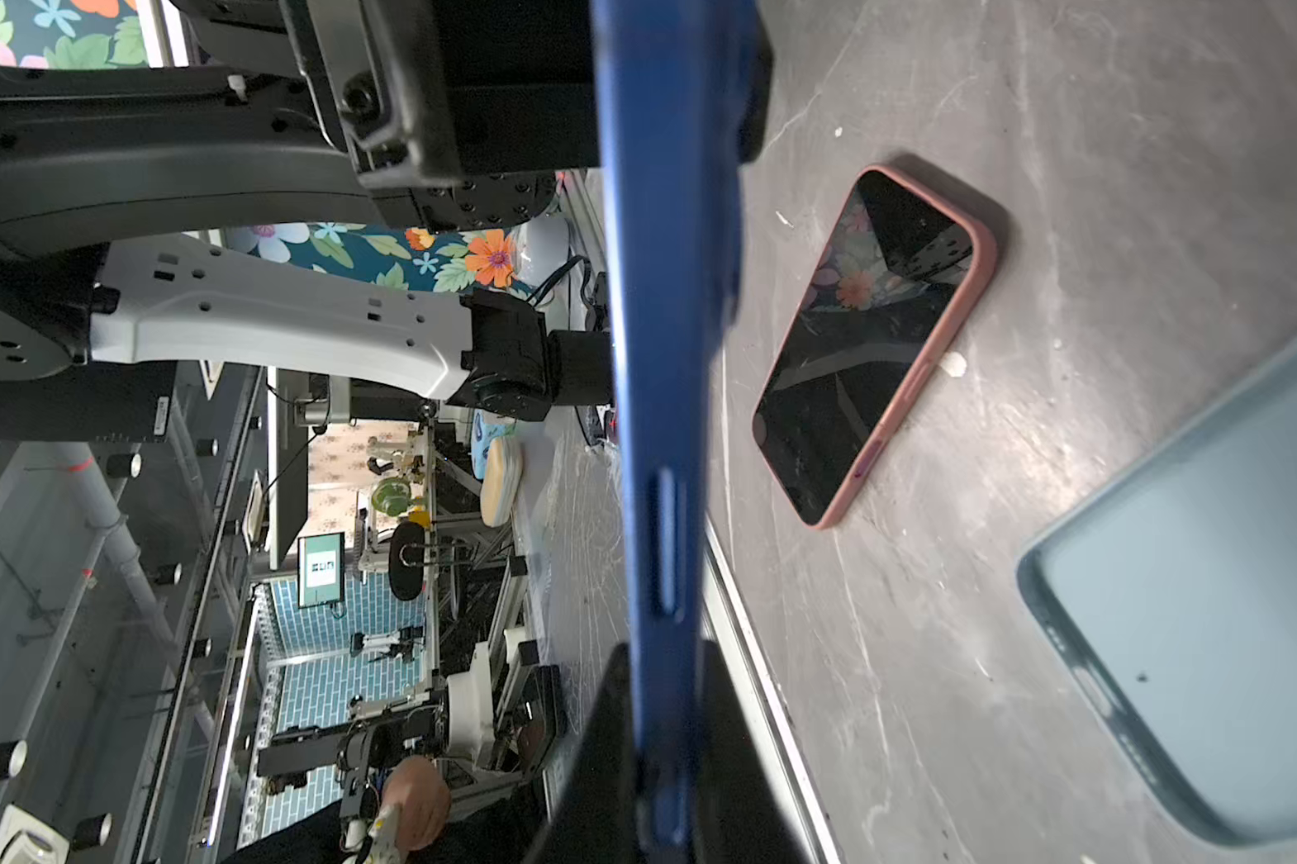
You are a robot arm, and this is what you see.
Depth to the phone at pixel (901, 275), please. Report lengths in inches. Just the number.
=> 8.6
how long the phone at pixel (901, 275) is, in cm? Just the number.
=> 14.5
